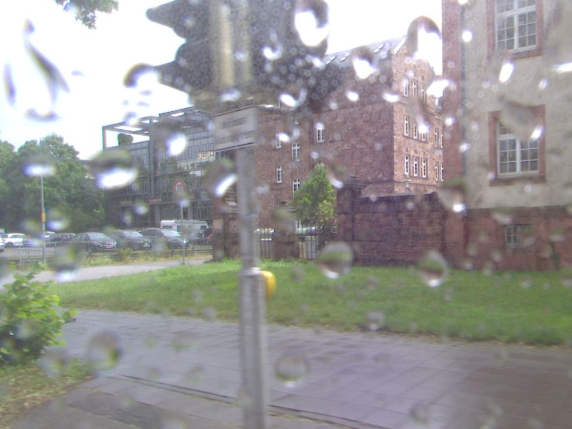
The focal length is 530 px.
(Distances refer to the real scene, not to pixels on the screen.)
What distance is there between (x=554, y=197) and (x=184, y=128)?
492 inches

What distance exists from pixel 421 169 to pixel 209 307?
48.8 metres

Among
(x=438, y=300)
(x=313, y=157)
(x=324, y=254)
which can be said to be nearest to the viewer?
(x=438, y=300)

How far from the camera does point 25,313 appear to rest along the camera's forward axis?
19.4ft

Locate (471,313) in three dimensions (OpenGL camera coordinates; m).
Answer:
(2.47, -1.27, -6.75)

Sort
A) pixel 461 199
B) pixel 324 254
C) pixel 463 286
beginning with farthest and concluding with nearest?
pixel 324 254
pixel 461 199
pixel 463 286

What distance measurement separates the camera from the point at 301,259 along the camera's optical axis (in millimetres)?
18810

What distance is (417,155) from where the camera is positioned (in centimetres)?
5463

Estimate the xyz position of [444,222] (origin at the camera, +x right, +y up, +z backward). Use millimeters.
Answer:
(4692, -214, -15196)

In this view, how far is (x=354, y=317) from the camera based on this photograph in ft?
24.1

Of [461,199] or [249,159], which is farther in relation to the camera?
[249,159]

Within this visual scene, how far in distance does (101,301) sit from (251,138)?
8.64 metres

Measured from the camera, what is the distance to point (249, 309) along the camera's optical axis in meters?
8.69

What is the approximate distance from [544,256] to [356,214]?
6123 mm

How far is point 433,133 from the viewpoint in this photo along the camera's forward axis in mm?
57612

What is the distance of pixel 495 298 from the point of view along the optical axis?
7996mm

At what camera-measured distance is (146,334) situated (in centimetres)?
741

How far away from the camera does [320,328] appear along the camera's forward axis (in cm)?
710

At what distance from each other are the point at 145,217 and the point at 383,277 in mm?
70637

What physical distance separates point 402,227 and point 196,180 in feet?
189

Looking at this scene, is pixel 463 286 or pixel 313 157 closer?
pixel 463 286

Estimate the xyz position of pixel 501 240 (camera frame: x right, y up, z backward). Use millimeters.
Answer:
(6031, -692, -14112)

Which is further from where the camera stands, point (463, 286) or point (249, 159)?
point (249, 159)
